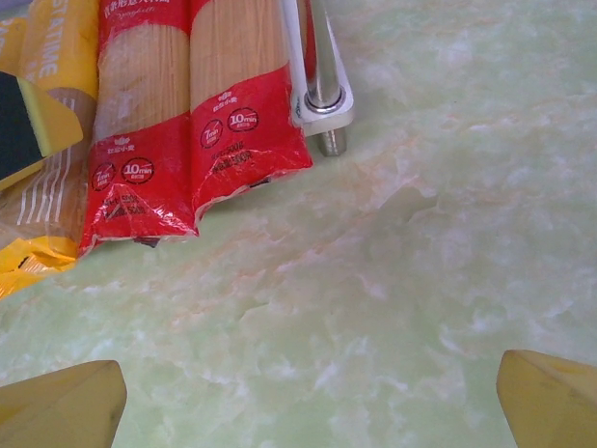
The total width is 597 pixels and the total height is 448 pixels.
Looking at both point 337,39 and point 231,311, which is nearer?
point 231,311

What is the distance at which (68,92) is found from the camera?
29.5 centimetres

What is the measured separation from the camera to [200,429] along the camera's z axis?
0.890ft

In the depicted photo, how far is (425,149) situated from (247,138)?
0.171 metres

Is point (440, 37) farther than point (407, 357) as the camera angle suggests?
Yes

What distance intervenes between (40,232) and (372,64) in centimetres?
32.0

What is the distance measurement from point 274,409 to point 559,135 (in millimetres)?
315

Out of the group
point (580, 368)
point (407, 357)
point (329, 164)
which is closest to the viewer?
point (580, 368)

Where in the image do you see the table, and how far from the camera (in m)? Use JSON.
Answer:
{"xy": [416, 284], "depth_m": 0.282}

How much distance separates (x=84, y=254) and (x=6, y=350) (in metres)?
0.157

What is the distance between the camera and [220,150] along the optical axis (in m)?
0.236

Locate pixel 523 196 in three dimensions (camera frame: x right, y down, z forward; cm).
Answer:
(17.8, -2.2, 29.3)

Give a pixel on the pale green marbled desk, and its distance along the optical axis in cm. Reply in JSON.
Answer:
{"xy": [425, 236], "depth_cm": 29.5}

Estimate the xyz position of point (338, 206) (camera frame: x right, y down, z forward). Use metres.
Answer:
(0.034, -0.015, 0.320)

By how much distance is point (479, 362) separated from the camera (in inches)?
9.99

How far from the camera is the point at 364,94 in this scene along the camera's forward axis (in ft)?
1.184

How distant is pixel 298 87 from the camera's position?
0.289 m

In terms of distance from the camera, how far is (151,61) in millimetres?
293

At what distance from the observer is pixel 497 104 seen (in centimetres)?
32.9
